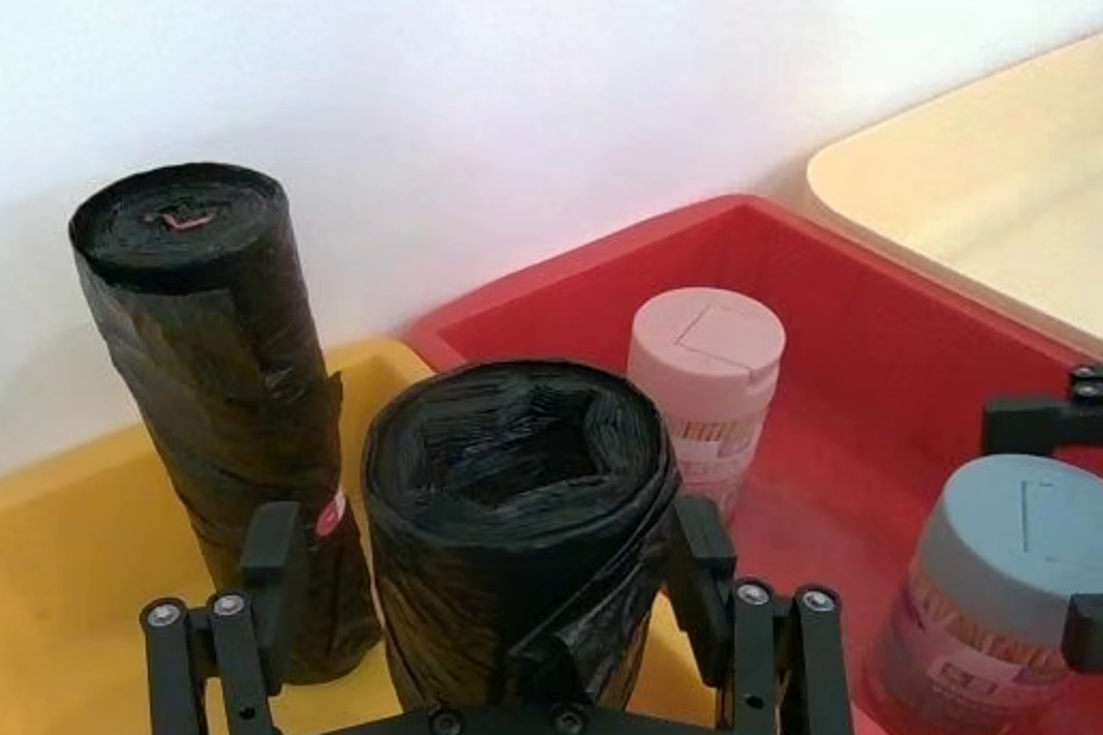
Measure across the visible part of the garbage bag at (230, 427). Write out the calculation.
Real span ≈ 4.7 cm
Edge pixels: (158, 448), (339, 396)
Span in the image = sqrt((339 - 158)^2 + (448 - 396)^2) = 188 px
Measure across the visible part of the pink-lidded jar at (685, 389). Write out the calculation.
Real span ≈ 4.9 cm
Edge pixels: (629, 371), (765, 416)
Span in the image = sqrt((765 - 629)^2 + (416 - 371)^2) = 143 px
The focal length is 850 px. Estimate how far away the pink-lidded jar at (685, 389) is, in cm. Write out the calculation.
Distance = focal length * real span / span in the image = 850 * 4.9 / 143 = 29.1 cm
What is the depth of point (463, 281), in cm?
32.1
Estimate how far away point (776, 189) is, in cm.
41.4
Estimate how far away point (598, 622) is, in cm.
14.2
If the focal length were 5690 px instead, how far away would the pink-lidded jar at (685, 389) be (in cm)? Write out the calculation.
Distance = focal length * real span / span in the image = 5690 * 4.9 / 143 = 195.0 cm
